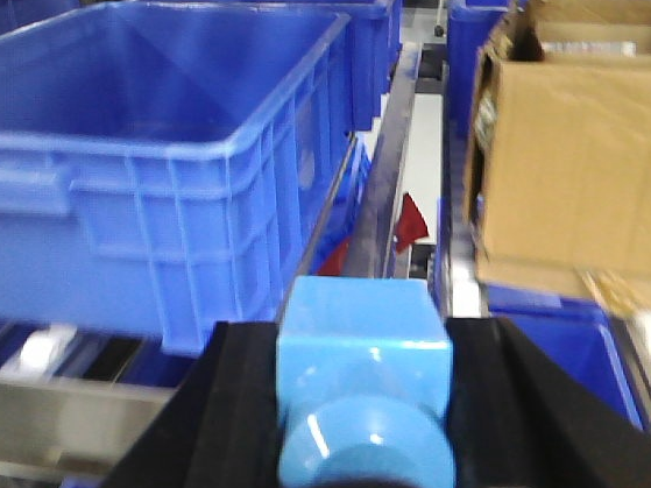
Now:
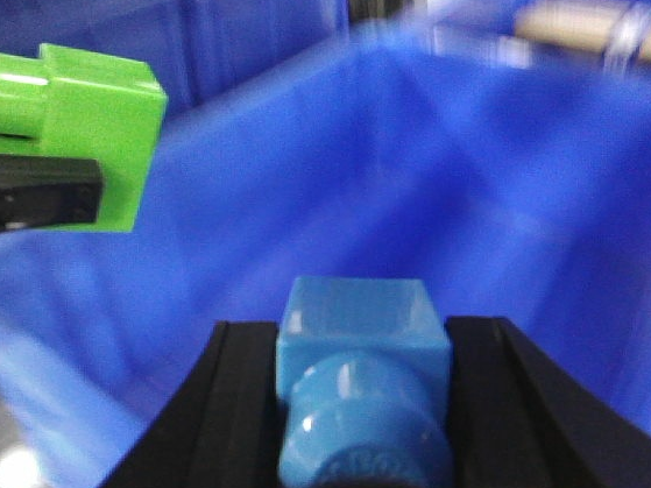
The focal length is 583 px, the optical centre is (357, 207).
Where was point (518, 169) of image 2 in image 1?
[237, 87]
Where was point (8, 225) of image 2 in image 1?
out of view
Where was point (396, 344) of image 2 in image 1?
moved
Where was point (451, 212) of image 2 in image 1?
[198, 133]
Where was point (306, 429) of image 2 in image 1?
moved
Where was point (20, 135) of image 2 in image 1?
out of view
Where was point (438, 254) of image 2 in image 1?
hidden
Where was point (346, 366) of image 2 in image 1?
moved
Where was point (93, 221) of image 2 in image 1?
out of view
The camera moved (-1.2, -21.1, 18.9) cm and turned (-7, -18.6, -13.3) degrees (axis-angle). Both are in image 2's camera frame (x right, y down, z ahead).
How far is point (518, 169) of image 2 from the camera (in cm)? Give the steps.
Same point in image 1: (237, 87)
Lens distortion: small
Without the rotation = (237, 87) rotated by (7, 18.6, 13.3) degrees = (466, 8)
Disparity in y = 8 - 169 = -161 px
Pixels from centre = 8 - 207 = -199 px
Depth = (focal length × move down - pixels from centre × move ahead) / disparity = (583 × (-21.1) - (-199) × 18.9) / (-161) = (-12301.3 - (-3761.1)) / (-161) = -8540.2 / (-161) = 53.0 cm
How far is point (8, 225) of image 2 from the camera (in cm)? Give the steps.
Same point in image 1: out of view, so can't triangulate
Depth ≈ 19.2 cm
